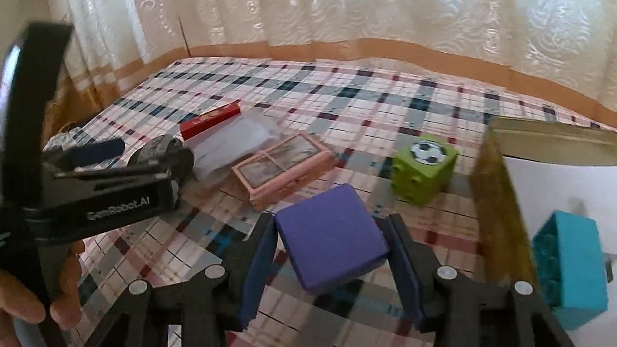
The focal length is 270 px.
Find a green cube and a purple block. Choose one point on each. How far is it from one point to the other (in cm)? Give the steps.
Green cube: at (422, 169), depth ≈ 16.6 cm
Purple block: at (334, 243), depth ≈ 10.3 cm
Difference in the image plane ≈ 6.3 cm
Depth difference = 16.6 - 10.3 = 6.3 cm
Total distance = √(difference in the image plane² + depth difference²) = √(6.3² + 6.3²) = 8.9 cm
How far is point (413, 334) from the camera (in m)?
0.11
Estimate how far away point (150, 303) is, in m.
0.06
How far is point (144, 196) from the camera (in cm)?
11.4
